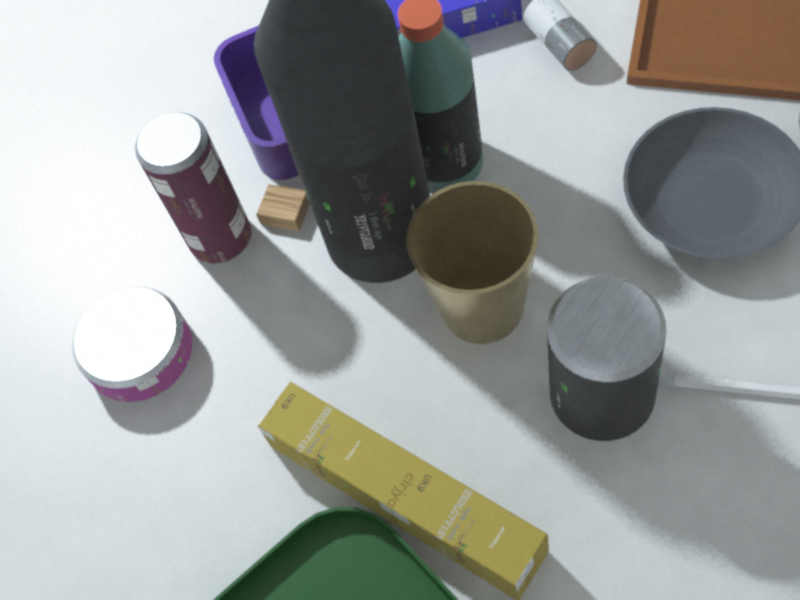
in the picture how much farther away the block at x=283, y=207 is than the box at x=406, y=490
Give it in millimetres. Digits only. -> 152
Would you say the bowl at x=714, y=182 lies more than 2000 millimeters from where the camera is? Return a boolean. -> False
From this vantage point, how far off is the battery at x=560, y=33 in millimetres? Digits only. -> 924
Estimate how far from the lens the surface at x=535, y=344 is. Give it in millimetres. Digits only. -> 830
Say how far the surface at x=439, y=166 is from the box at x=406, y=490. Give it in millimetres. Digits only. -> 261
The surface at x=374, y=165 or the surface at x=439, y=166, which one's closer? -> surface at x=374, y=165
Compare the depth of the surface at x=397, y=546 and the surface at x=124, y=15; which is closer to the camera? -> surface at x=397, y=546
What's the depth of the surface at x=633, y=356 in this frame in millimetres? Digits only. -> 696
